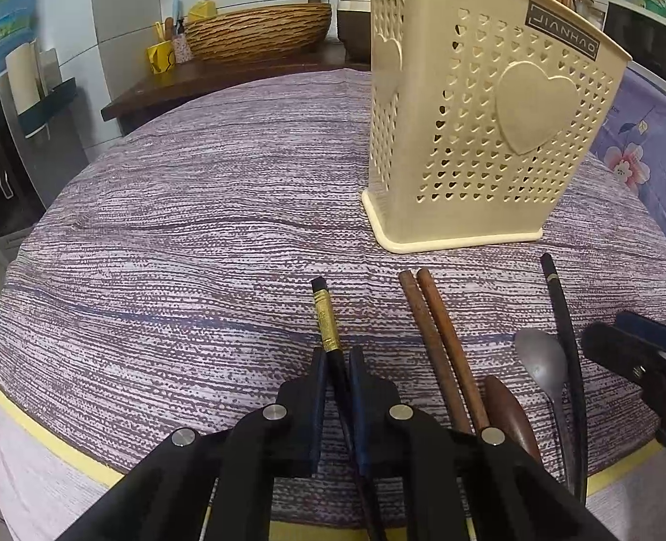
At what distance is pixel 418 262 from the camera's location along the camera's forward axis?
0.17 metres

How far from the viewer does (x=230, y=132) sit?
278mm

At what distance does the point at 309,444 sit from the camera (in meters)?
0.07

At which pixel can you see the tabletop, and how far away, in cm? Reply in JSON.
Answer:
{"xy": [192, 245], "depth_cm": 17.5}

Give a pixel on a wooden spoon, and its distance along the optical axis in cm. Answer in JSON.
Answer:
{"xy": [512, 410], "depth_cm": 10.1}

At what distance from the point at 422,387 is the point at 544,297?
10.3 cm

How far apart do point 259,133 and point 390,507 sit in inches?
12.22

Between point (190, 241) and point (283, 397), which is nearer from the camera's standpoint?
point (283, 397)

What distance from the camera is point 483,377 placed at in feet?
0.40

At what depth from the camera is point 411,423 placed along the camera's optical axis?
7.1cm

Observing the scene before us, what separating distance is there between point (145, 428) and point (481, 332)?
173 mm

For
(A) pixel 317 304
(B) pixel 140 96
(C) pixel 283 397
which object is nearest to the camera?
(C) pixel 283 397

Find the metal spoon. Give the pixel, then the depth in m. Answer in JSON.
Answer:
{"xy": [541, 362], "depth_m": 0.124}

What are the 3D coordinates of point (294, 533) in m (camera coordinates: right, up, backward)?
(-0.016, -0.102, -0.081)

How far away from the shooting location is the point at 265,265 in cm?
16.4

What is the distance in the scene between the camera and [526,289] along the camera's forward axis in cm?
15.4

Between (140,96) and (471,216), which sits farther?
(140,96)

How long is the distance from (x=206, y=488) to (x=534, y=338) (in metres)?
0.16

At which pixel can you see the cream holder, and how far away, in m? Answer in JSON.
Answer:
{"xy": [483, 124], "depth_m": 0.109}

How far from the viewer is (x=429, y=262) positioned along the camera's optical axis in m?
0.17

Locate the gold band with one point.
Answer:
[326,316]

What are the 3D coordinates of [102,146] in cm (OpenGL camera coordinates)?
(-68.3, 37.6, -62.7)
